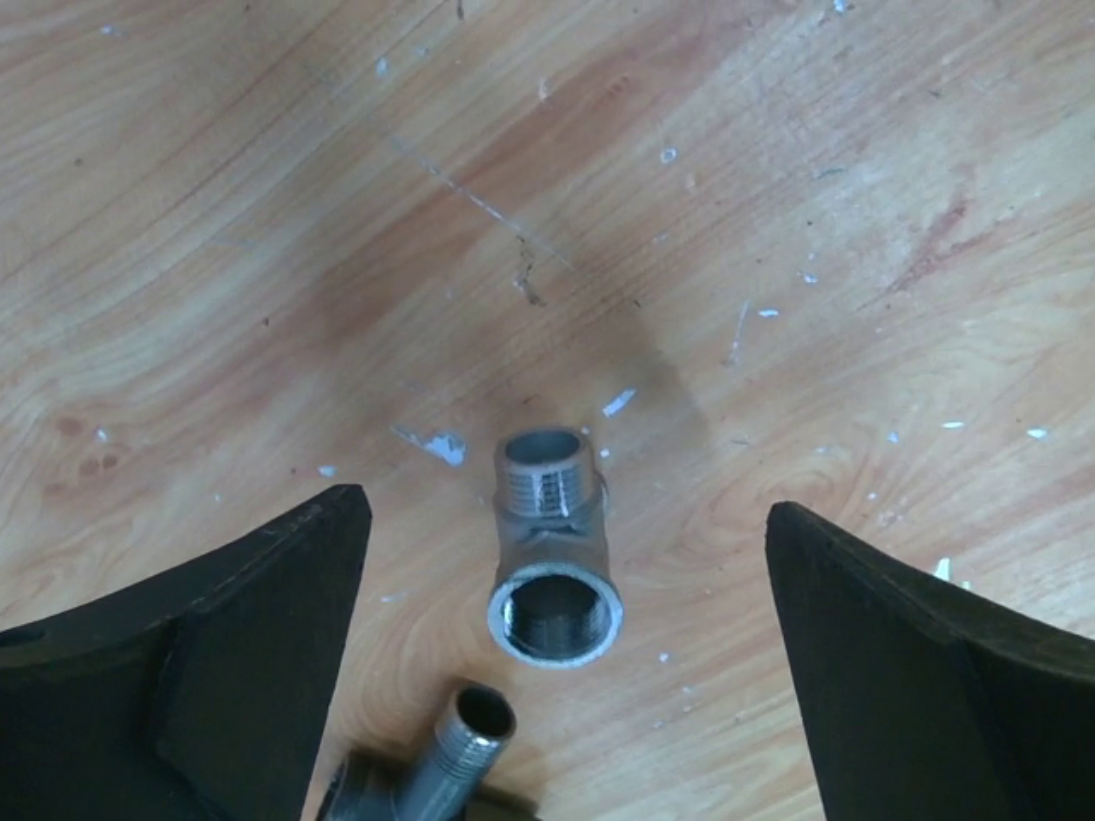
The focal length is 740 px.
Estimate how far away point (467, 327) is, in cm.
15.9
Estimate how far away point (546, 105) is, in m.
0.14
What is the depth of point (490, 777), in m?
0.22
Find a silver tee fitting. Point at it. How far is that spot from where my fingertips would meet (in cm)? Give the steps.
Where the fingertips would meet: at (565, 510), depth ≈ 14.9 cm
Silver tee fitting: at (553, 614), depth ≈ 15.0 cm
Forward = object depth - fingertip depth = 15.0 - 14.9 = 0.1 cm
Right of the fingertips ≈ -0.3 cm
Down from the fingertips ≈ 2.2 cm
Total distance = √(forward² + right² + down²) = √(0.1² + (-0.3)² + 2.2²) = 2.2 cm
